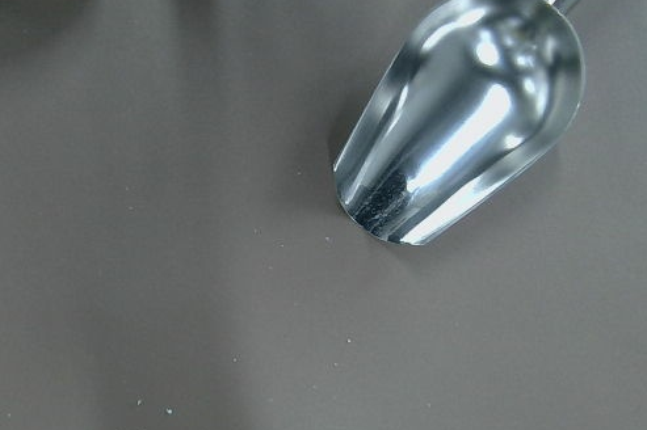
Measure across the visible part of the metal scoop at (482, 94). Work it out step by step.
Physical size: about 9.9 cm
Opposite edges: (406, 43), (554, 142)
Apparent size = sqrt((554 - 406)^2 + (142 - 43)^2) = 178 px
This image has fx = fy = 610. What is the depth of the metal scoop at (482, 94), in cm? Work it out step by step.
Depth = focal length * physical size / apparent size = 610 * 9.9 / 178 = 33.9 cm
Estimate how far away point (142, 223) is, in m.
0.38
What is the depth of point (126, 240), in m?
0.38
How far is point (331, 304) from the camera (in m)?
0.37
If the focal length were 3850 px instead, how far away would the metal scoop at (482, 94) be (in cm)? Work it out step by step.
Depth = focal length * physical size / apparent size = 3850 * 9.9 / 178 = 214.1 cm
